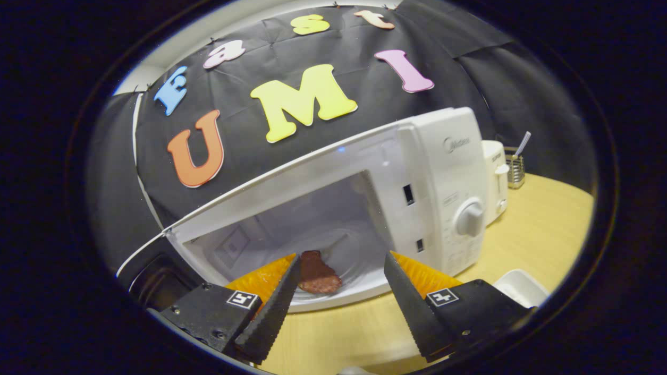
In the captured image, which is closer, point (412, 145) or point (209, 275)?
point (412, 145)

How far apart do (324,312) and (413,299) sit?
8.71 inches

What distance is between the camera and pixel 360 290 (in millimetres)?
195

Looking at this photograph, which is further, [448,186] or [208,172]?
[208,172]

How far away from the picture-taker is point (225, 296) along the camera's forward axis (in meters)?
0.056

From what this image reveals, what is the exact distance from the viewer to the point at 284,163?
56.8 centimetres

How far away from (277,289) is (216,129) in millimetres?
664

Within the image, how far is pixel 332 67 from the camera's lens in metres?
0.542

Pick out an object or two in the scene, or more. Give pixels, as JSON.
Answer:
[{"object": "food", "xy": [318, 273]}]

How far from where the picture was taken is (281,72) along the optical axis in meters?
0.531

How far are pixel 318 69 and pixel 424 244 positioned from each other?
2.471ft

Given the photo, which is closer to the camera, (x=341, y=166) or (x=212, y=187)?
(x=341, y=166)

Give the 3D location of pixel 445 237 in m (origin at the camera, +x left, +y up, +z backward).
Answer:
(-0.114, -0.058, -0.140)

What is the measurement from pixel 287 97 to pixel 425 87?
1.962 ft

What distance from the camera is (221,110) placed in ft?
1.608

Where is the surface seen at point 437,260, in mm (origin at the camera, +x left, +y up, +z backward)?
(-124, -98, -157)

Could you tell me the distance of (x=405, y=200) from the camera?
0.489 feet

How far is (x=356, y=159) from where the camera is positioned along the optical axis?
0.132m
